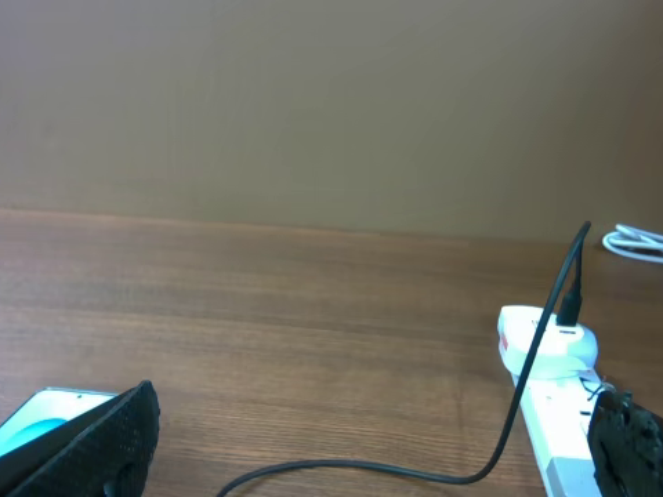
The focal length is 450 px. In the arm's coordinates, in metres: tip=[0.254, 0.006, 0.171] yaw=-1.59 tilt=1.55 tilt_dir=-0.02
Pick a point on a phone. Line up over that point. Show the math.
Phone: at (55, 405)
Going straight down, the gripper lands: below the picture
Error right in the picture ≈ -0.217 m
Error up in the picture ≈ 0.163 m
Picture right, in the arm's axes = (cos(yaw), sin(yaw)) = (cos(-1.59), sin(-1.59)) = (-0.019, -1.000)
Picture up, in the arm's axes = (-sin(yaw), cos(yaw)) = (1.000, -0.019)
Move = error right × picture right + error up × picture up = -0.217 × (-0.019, -1.000) + 0.163 × (1.000, -0.019) = (0.167, 0.214) m
Target = tip + move = (0.254, 0.006) + (0.167, 0.214) = (0.421, 0.220) m
Length of the move = √(0.167² + 0.214²) = 0.271 m
Lined up before moving (within 0.02 m)? 0.271 ≥ 0.02, so no
